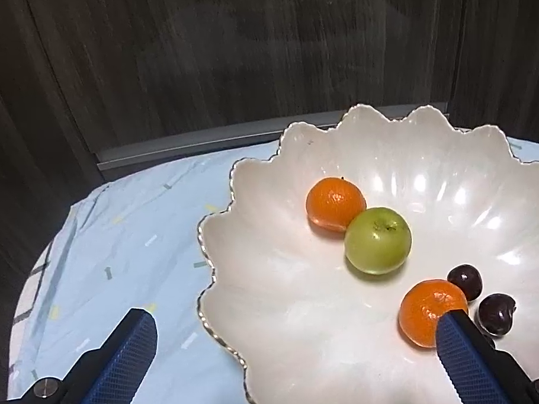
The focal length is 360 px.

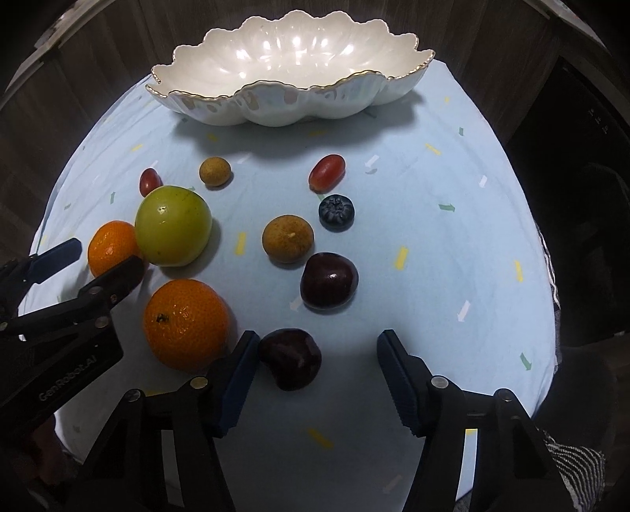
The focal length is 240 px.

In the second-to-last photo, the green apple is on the right.
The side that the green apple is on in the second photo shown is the left.
